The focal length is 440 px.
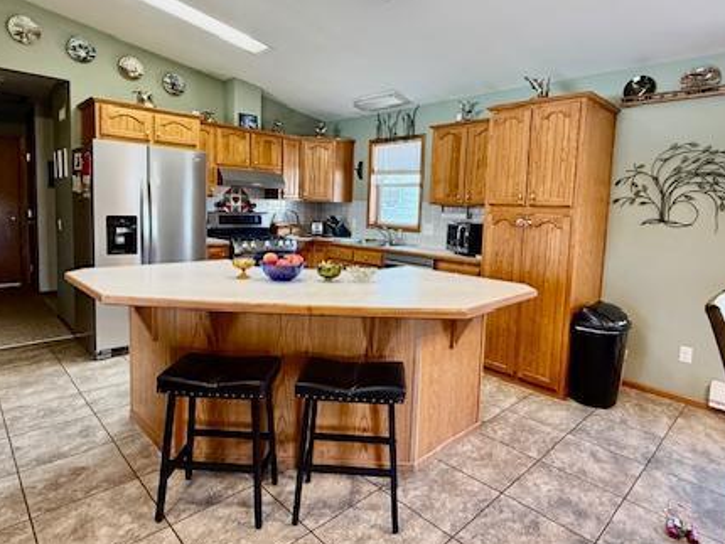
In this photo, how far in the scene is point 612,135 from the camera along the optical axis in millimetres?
3191

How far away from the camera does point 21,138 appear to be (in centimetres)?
585

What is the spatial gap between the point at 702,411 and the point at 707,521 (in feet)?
4.38

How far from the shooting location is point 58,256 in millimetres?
4956

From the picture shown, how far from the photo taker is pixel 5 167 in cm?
588

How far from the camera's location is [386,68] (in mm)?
3927

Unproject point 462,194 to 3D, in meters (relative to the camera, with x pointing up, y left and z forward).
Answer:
(0.74, -0.94, 4.07)

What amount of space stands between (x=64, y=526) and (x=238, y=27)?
139 inches

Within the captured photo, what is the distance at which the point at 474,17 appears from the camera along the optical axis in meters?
2.88

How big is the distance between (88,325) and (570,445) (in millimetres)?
3746

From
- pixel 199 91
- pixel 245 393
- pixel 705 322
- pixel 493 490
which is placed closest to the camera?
pixel 245 393

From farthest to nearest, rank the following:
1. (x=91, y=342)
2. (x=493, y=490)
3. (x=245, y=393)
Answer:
(x=91, y=342) → (x=493, y=490) → (x=245, y=393)

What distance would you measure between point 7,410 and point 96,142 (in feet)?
6.45

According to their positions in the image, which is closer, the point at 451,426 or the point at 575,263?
the point at 451,426

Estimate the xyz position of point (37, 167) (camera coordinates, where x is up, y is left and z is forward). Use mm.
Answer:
(1324, 4034, 5447)

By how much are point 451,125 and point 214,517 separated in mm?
3569

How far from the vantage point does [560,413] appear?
2.96 m

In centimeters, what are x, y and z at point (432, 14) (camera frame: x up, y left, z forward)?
(180, -49, 293)

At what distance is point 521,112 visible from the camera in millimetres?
3134

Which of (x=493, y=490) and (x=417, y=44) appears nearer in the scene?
(x=493, y=490)

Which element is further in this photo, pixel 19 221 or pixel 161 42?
pixel 19 221

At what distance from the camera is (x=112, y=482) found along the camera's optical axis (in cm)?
213

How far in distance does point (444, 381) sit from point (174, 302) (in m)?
1.41
